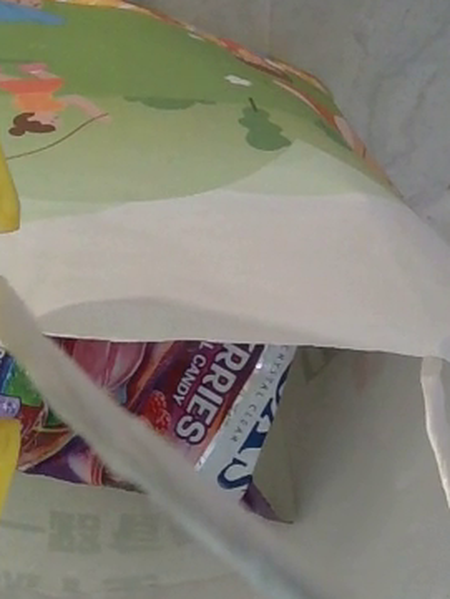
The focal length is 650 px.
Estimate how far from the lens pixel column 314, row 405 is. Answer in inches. 10.7 inches
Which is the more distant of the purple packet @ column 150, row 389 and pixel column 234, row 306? the purple packet @ column 150, row 389
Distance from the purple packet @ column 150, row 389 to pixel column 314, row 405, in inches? 2.9 inches
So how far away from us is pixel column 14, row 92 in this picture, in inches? 7.0 inches
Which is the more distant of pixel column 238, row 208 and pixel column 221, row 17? pixel column 221, row 17
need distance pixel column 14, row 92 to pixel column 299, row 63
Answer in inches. 7.8 inches
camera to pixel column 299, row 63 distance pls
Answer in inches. 13.3 inches
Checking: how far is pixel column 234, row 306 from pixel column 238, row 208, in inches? 1.5 inches
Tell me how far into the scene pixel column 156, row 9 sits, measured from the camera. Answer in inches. 12.4 inches
